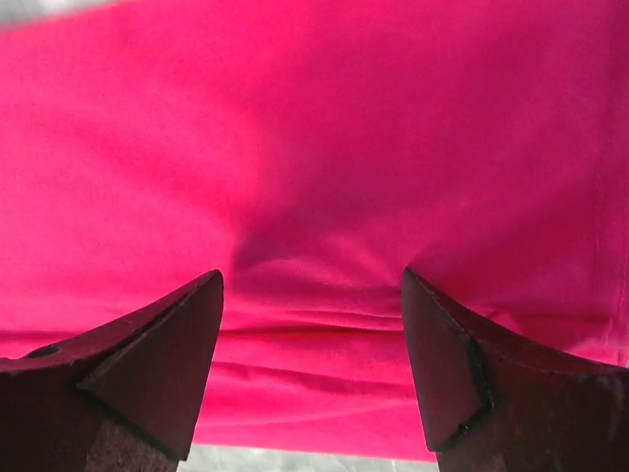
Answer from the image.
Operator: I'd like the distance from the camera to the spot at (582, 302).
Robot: approximately 13.2 cm
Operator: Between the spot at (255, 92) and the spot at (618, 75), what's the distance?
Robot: approximately 9.9 cm
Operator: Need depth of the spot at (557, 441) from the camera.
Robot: approximately 5.3 cm
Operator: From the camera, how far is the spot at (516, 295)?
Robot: approximately 13.5 cm
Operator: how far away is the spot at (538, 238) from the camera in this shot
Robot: approximately 12.7 cm
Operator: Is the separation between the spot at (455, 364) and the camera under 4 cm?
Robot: no
